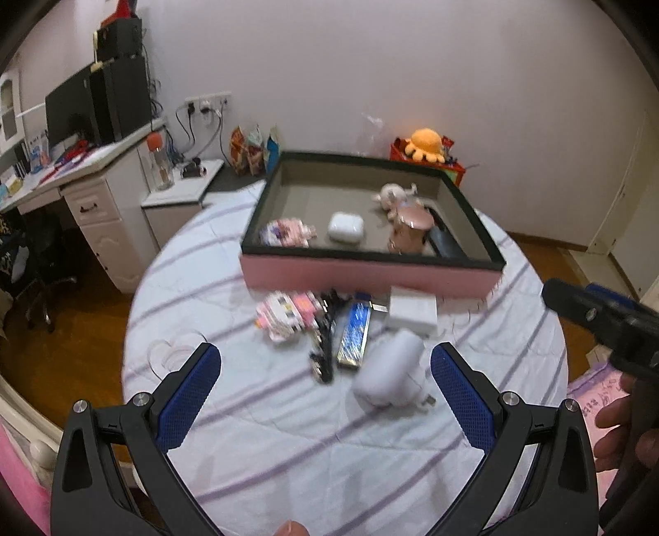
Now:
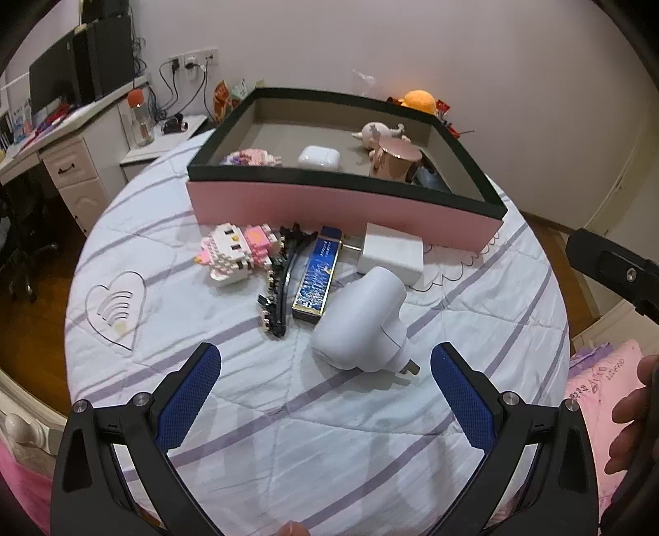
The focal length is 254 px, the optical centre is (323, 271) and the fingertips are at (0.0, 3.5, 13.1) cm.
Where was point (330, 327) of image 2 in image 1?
[367, 373]
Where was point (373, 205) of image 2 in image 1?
[396, 272]
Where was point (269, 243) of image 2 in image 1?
[315, 309]
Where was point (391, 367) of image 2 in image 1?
[415, 400]
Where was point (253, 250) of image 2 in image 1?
[303, 316]
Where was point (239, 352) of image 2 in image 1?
[296, 396]
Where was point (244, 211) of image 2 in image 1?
[289, 280]
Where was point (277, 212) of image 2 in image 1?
[317, 280]
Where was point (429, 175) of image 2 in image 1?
[440, 233]
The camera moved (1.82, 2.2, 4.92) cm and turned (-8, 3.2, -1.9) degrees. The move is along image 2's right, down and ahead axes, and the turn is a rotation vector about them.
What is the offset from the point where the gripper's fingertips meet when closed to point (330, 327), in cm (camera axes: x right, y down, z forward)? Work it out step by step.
Match in image 1: (367, 373)
Lens distortion: too large to triangulate
Depth by eye: about 13.2 cm
Right of the camera = (x - centre x) * depth / focal length = (330 - 323) * 13.2 / 254 = 0.4 cm
Down from the camera = (y - centre y) * depth / focal length = (327 - 271) * 13.2 / 254 = 2.9 cm
From the fingertips = (right, down, depth) - fingertips = (0.4, 2.9, 13.2) - (0.0, 3.5, 13.1) = (0.4, -0.6, 0.1) cm
If I closed now, would that point be between the fingertips? yes
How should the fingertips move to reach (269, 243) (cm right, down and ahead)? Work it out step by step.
Match in image 1: (315, 309)
Lens distortion: small
Without the rotation = (315, 309) rotated by (8, -3.2, 1.9) degrees = (300, 273)
Shift in x = 300 - 269 = 31 px
Pixels from centre = 300 - 323 = -23 px
Depth = (focal length * move right - pixels from centre * move ahead) / shift = (254 * 1.82 - (-23) * 4.92) / 31 = (462.28 - (-113.16)) / 31 = 575.44 / 31 = 18.6 cm
Right of the camera = (x - centre x) * depth / focal length = (269 - 323) * 18.6 / 254 = -4.0 cm
Down from the camera = (y - centre y) * depth / focal length = (243 - 271) * 18.6 / 254 = -2.1 cm
From the fingertips = (right, down, depth) - fingertips = (-4.0, -2.1, 18.6) - (0.0, 3.5, 13.1) = (-4.0, -5.6, 5.5) cm
If I closed now, would that point be between the fingertips? no
